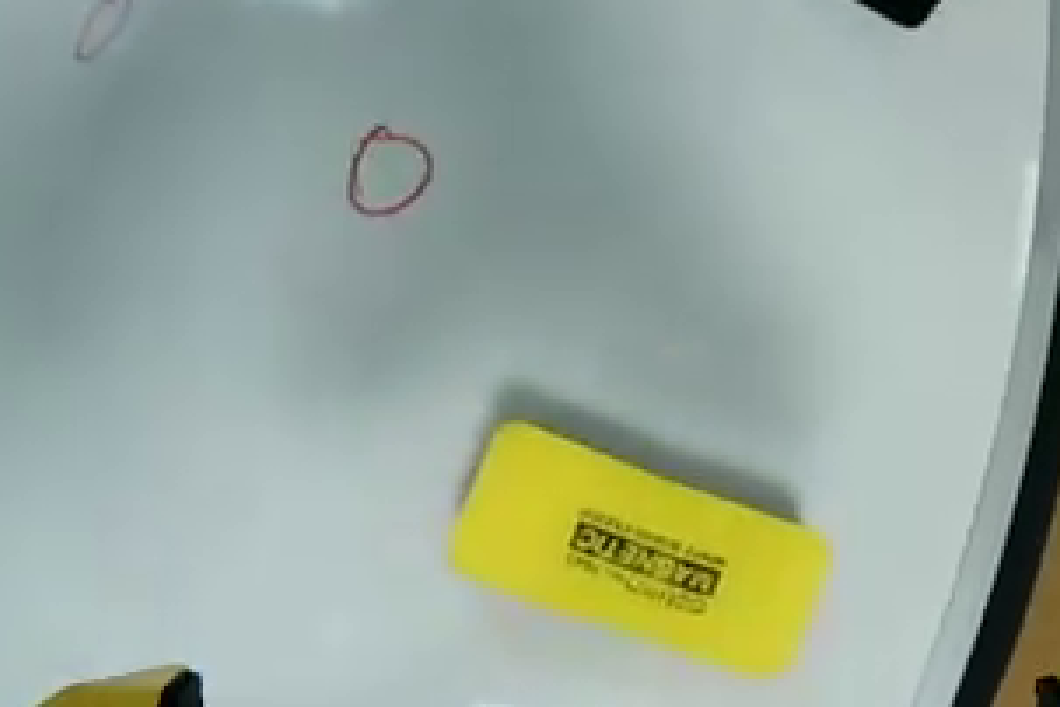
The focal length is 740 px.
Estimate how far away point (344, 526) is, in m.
0.23
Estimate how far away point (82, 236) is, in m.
0.23
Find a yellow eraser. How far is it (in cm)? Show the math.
Location: (568, 526)
Opposite edges: (613, 626), (667, 482)
Size in pixels = √((667 - 613)² + (626 - 482)²) = 154 px
True size ≈ 4.5 cm
Depth = focal length · true size / size in pixels = 740 · 4.5 / 154 = 21.6 cm
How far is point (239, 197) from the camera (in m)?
0.24
